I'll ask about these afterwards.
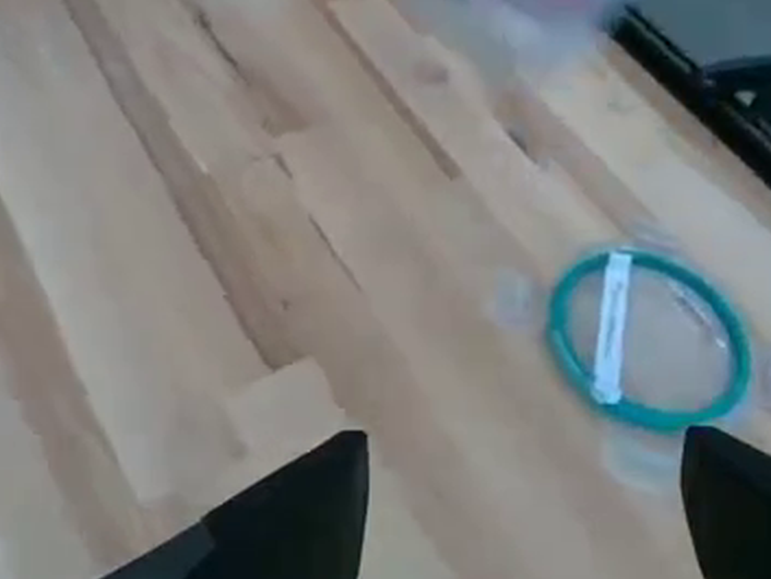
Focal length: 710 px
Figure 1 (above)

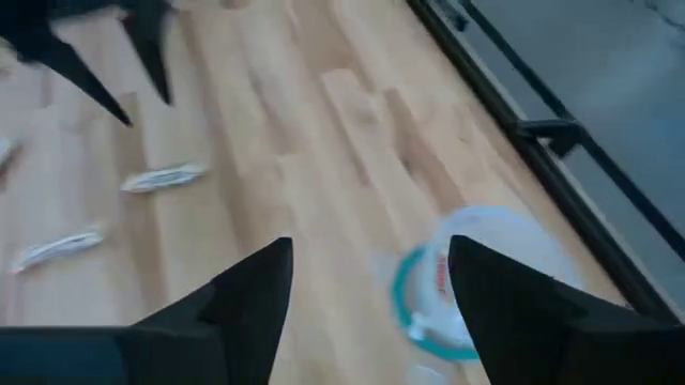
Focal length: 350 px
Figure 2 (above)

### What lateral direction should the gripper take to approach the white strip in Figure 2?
Left.

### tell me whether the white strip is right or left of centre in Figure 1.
Right.

